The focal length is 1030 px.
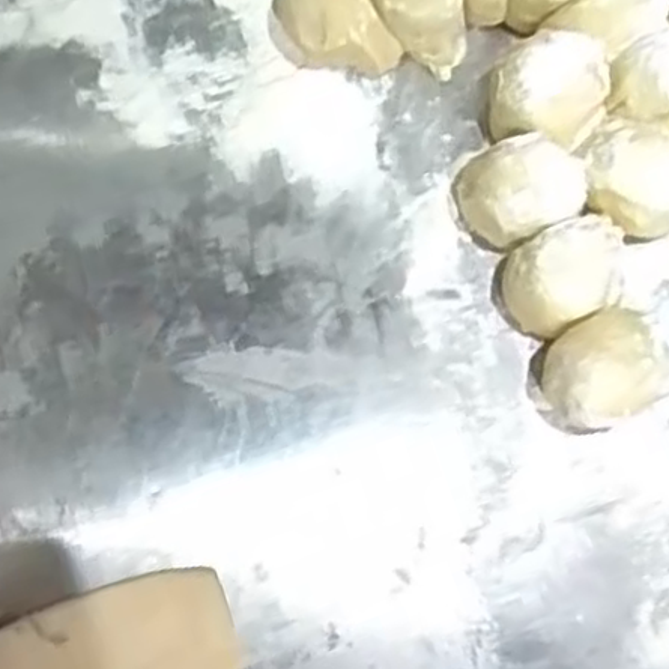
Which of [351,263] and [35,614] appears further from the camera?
[351,263]

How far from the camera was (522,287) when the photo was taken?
47.5 centimetres

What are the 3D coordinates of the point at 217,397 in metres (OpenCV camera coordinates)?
(-0.057, 0.031, 0.496)

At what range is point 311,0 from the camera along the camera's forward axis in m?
0.492

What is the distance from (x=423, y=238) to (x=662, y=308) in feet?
0.402

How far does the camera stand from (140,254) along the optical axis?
508 millimetres

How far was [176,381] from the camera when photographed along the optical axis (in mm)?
498

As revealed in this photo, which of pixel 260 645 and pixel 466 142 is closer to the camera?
pixel 260 645

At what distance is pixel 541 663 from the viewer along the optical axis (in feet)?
1.562

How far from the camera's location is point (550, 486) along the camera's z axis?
0.493 meters

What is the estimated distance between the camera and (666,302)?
510mm

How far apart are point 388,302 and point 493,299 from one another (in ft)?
0.170

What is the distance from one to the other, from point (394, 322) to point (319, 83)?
130 mm

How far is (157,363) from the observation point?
1.642 ft

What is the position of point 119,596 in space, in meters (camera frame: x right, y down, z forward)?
(-0.098, 0.119, 0.466)

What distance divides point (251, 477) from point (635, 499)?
18.4 cm

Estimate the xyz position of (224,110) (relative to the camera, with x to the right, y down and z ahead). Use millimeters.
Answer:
(-56, -114, 523)

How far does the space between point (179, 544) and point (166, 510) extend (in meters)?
0.018

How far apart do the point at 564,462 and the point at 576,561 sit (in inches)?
1.85

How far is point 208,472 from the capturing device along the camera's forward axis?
0.489 metres
